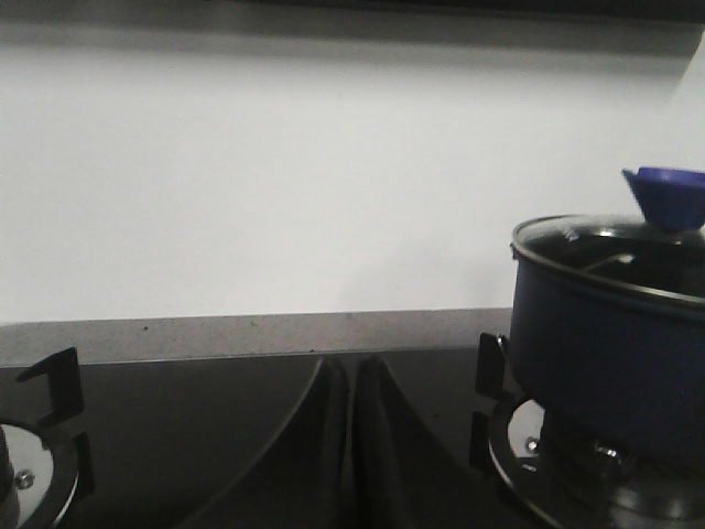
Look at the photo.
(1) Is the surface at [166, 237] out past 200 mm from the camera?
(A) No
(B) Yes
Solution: B
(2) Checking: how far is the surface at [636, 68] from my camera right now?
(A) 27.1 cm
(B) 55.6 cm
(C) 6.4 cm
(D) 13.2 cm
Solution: B
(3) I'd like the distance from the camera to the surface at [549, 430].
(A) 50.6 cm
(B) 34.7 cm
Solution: B
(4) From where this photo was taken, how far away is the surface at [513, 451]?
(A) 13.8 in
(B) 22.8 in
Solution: A
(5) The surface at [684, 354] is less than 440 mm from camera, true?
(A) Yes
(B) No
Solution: A
